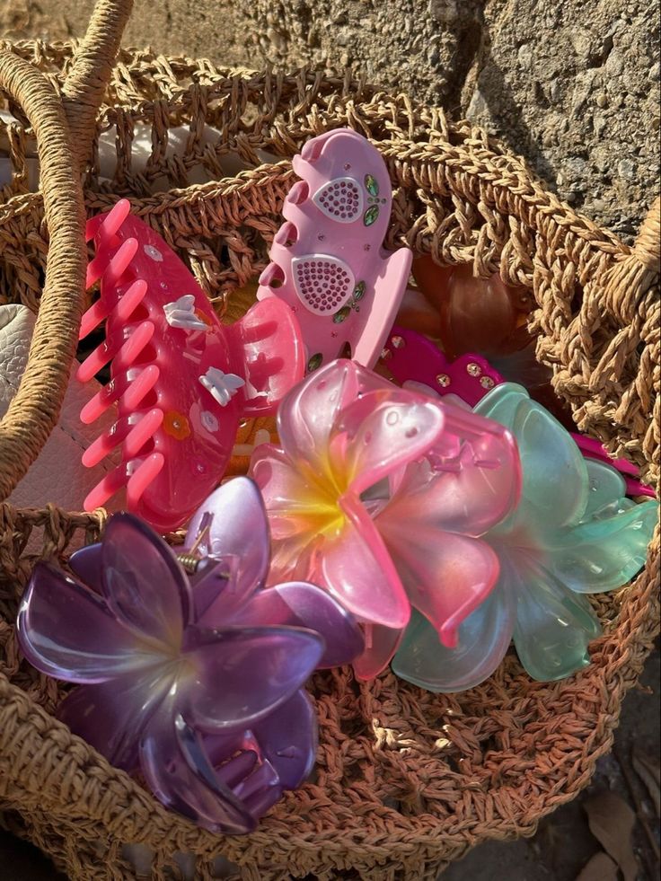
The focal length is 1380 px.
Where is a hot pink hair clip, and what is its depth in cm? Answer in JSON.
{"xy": [174, 372], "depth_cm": 41.2}
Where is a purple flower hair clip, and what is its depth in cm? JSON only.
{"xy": [189, 658], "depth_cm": 34.6}
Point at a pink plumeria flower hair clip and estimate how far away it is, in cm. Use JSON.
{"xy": [385, 503], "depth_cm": 37.8}
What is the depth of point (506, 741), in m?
0.397
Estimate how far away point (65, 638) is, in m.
0.349
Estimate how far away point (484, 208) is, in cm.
43.8
